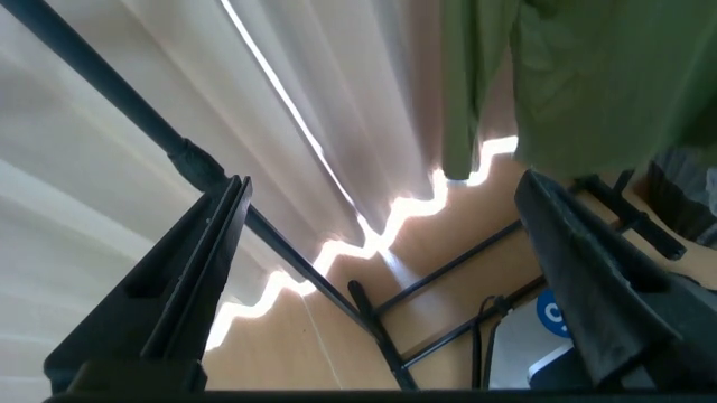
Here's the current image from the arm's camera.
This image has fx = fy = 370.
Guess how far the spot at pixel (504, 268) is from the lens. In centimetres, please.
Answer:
97.6 centimetres.
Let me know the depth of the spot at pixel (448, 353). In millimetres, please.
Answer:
931 millimetres.
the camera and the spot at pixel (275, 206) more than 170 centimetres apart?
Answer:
Nope.
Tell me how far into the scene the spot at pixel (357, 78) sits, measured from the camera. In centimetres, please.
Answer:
62.9 centimetres.
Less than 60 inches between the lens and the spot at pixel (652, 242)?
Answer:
Yep.
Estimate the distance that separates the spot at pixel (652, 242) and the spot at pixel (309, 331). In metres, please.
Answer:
0.924 metres.
